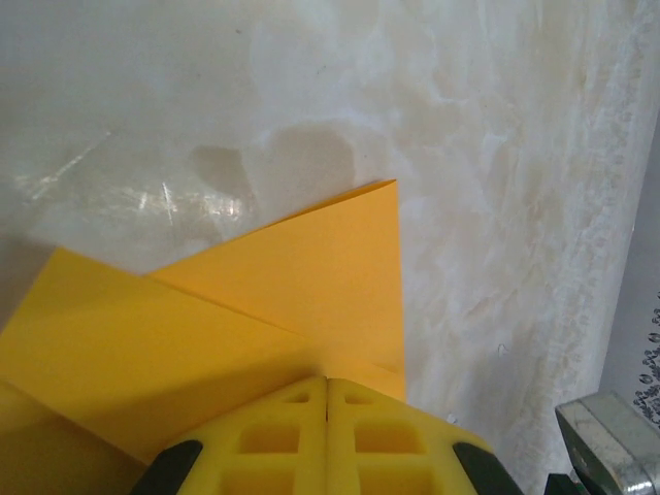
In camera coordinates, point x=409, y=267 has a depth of 118 millimeters.
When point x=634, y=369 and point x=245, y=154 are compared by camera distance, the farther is point x=634, y=369.
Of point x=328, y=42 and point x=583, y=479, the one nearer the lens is point x=328, y=42.
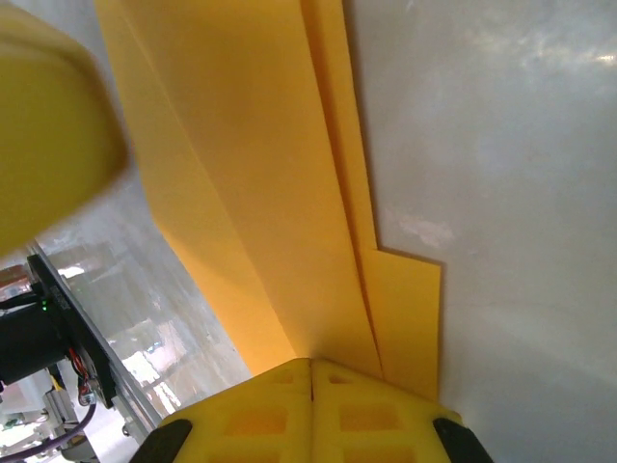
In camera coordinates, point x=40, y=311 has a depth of 356 millimeters.
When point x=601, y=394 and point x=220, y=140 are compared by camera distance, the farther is point x=220, y=140.
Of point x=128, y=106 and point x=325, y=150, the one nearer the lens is point x=325, y=150.
